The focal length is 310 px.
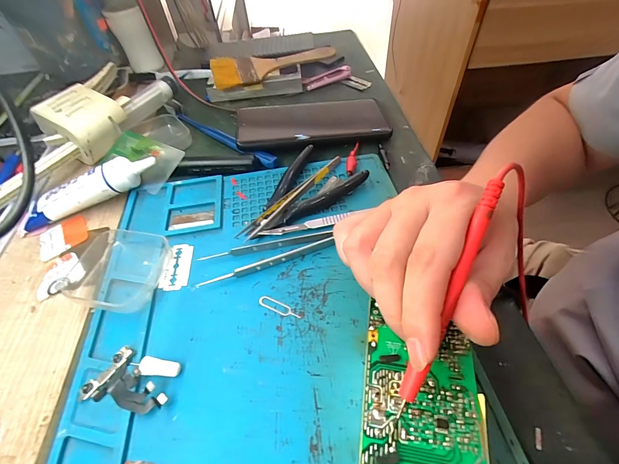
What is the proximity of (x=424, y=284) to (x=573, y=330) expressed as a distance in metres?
0.267

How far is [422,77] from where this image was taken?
1063 millimetres

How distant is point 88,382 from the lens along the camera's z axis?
0.190 m

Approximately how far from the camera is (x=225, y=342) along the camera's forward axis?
0.207m

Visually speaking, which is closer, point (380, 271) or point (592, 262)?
point (380, 271)

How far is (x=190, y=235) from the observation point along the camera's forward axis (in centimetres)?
26.6

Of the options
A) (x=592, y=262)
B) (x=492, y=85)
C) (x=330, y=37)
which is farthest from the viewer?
(x=492, y=85)

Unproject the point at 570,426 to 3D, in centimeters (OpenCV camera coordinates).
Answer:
(14.0, 10.4, 16.6)

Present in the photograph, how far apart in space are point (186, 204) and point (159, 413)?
0.173 metres

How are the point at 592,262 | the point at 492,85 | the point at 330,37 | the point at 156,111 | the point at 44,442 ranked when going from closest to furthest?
1. the point at 44,442
2. the point at 592,262
3. the point at 156,111
4. the point at 330,37
5. the point at 492,85

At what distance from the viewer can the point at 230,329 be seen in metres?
0.213

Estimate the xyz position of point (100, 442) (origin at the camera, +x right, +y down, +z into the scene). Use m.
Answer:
(-0.117, 0.118, 0.172)

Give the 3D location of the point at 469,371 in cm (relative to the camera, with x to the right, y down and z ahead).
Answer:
(8.5, 7.5, 16.4)

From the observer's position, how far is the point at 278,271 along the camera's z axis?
0.783 ft

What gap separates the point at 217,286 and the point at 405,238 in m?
0.146

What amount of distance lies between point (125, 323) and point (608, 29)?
1039 millimetres

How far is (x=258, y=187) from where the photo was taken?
29.9cm

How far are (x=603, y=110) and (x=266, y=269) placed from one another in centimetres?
32.7

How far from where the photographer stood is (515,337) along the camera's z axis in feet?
0.645

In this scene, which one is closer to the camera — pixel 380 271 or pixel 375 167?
pixel 380 271

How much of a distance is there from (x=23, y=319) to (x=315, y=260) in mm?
225

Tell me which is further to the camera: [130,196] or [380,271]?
[130,196]

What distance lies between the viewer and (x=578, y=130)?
294mm
